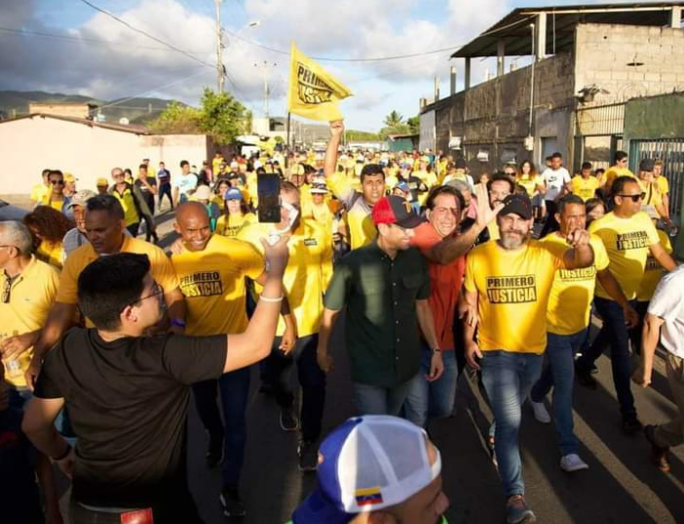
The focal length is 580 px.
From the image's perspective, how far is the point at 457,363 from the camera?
4.50 m

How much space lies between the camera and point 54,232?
483 centimetres

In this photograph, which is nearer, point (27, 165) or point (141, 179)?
point (141, 179)

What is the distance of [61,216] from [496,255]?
11.9 feet

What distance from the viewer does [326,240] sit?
4.77 metres

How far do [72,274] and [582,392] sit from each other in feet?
14.2

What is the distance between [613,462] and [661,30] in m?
18.4

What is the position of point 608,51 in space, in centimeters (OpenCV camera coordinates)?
(820, -648, 1784)

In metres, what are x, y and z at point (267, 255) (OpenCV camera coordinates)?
(-0.28, -0.03, 2.15)

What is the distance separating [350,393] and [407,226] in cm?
251

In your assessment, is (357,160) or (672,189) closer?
(672,189)

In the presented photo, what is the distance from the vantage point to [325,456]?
4.74 ft

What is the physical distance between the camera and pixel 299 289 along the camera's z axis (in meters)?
4.39

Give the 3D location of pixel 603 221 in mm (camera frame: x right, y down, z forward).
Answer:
(2167, -331, 4801)

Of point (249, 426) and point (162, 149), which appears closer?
point (249, 426)

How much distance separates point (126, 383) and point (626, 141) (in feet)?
47.0

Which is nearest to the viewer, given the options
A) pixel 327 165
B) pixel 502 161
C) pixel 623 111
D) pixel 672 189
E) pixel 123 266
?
pixel 123 266

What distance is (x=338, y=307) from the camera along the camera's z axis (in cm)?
343

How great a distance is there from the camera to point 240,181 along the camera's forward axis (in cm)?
1173

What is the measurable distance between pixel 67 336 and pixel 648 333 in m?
3.14

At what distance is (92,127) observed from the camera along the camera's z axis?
28.3 metres

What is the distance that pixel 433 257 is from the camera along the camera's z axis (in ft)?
12.8

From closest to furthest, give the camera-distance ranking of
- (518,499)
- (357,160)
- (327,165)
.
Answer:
(518,499) → (327,165) → (357,160)
